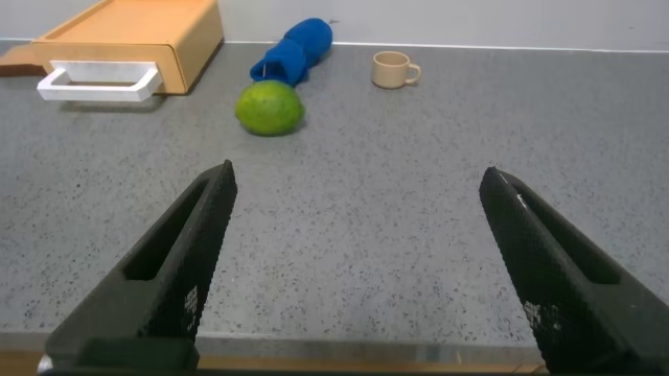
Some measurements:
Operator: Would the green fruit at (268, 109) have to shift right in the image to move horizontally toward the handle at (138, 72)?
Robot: no
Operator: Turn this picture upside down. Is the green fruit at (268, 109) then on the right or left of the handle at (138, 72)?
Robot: left
